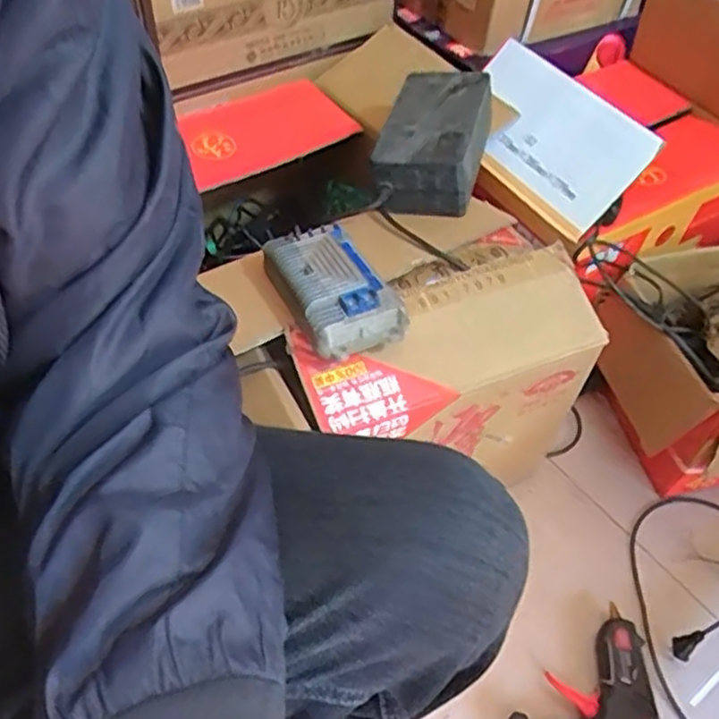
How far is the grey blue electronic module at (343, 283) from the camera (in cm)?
67.4
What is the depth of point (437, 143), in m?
0.762
